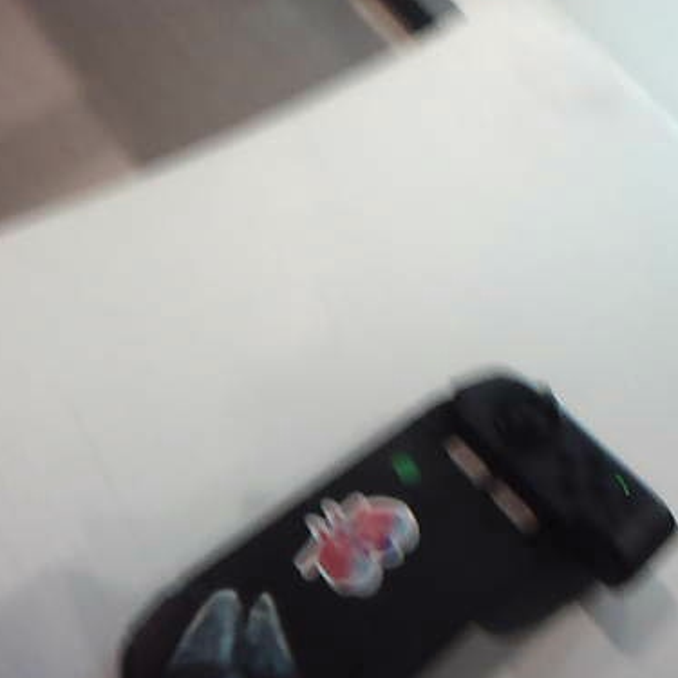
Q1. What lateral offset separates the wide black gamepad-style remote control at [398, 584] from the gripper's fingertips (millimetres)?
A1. Around 37 mm to the right.

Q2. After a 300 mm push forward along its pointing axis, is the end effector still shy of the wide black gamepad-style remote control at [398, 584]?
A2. no

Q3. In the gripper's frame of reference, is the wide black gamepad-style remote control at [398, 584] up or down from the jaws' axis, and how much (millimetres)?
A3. Move 164 mm down.

